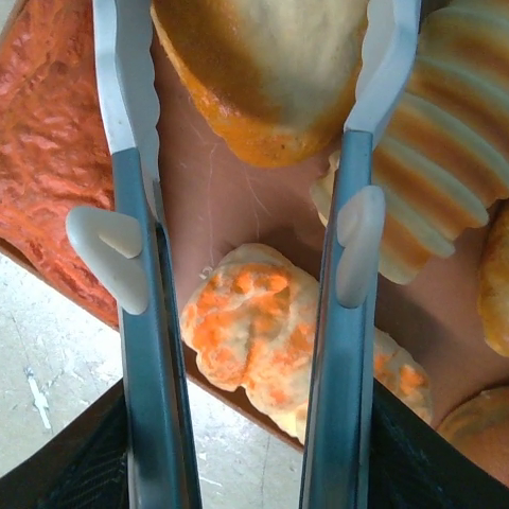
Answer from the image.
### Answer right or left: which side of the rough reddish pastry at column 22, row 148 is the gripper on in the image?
Right

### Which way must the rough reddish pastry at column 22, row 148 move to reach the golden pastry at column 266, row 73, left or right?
Right

